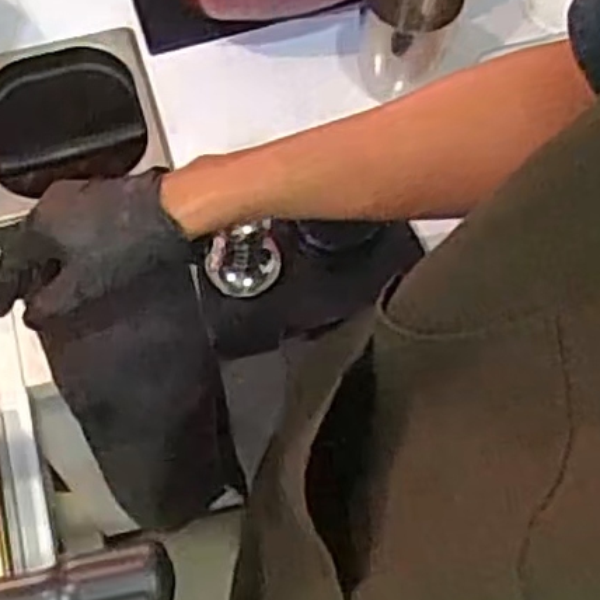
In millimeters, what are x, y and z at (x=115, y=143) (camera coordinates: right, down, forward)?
(-161, -137, 778)

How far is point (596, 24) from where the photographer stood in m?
0.435

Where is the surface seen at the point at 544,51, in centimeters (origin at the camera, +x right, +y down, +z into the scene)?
(12.6, -13.2, 49.9)

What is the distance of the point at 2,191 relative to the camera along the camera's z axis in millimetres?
730

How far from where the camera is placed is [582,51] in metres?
0.447

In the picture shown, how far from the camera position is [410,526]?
15.97 inches

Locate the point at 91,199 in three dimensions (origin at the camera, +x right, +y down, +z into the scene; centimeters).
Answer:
(-12.5, -6.0, 53.3)

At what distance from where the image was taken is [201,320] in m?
0.700

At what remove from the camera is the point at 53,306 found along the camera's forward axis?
549mm

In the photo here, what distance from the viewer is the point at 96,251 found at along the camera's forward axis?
20.68 inches

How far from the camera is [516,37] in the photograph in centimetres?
81.3

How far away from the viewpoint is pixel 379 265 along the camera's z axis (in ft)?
2.333

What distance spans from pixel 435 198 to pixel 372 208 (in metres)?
0.035
